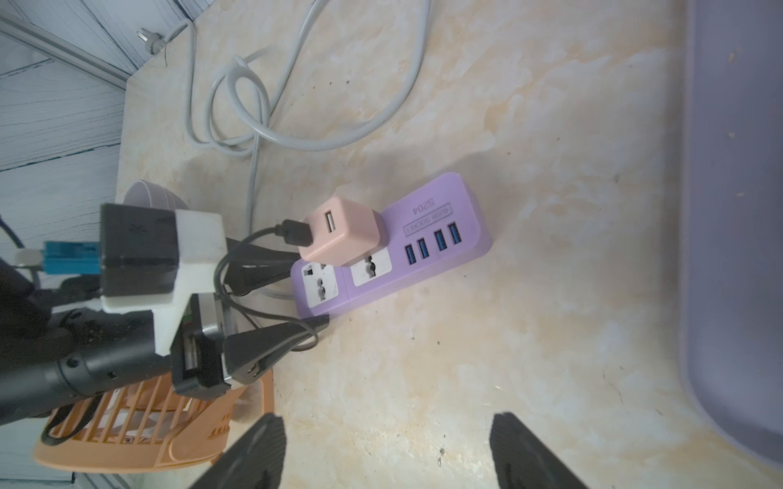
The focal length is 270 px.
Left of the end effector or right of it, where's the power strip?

right

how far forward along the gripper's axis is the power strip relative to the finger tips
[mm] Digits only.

95

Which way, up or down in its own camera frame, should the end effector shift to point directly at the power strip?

up

